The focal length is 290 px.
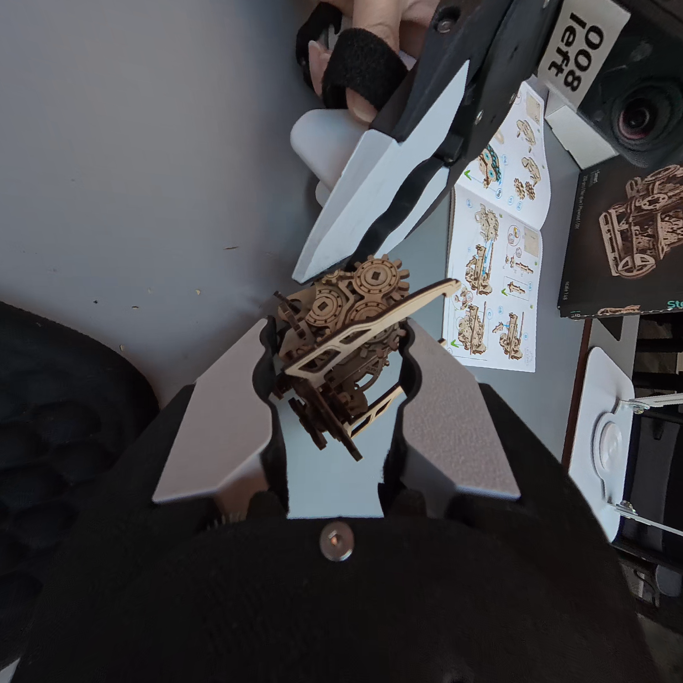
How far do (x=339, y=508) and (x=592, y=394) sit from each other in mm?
364

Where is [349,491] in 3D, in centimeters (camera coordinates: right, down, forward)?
(0.5, 9.7, 18.5)

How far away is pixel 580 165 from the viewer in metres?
0.36

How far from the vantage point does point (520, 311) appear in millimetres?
288

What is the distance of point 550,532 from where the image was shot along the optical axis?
2.15 inches

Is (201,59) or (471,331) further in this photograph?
(471,331)

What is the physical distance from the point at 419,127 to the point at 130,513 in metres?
0.14

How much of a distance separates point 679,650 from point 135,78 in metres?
5.74

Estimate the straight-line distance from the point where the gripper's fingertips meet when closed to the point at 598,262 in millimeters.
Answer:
324

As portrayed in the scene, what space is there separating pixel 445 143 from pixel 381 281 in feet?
0.29

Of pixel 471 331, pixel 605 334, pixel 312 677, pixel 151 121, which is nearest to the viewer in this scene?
pixel 312 677

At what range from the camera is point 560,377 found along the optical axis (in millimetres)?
328

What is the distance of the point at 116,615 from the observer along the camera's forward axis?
0.04 metres

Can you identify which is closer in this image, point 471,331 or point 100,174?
point 100,174

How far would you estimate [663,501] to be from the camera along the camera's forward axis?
35.45 inches

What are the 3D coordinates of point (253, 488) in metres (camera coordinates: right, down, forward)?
(-0.021, 0.035, 0.069)

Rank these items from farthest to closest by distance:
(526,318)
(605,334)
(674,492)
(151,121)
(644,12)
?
1. (674,492)
2. (605,334)
3. (526,318)
4. (151,121)
5. (644,12)

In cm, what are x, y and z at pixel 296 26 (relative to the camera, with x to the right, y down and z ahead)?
(-2.7, -19.1, 17.3)

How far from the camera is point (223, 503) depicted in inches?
2.48

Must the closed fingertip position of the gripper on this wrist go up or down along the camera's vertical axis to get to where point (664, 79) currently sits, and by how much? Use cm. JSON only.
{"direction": "up", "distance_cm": 8.4}

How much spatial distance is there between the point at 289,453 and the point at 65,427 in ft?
0.32

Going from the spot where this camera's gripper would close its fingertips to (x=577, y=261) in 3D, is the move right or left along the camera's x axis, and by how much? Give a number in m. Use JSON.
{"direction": "right", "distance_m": 0.269}

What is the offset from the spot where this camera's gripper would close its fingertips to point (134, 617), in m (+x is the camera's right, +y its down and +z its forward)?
(-0.029, 0.054, -0.111)

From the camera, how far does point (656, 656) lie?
276.1 cm

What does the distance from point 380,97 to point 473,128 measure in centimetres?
5.4

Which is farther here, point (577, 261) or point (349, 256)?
point (577, 261)

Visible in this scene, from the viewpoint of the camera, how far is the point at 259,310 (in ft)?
0.52
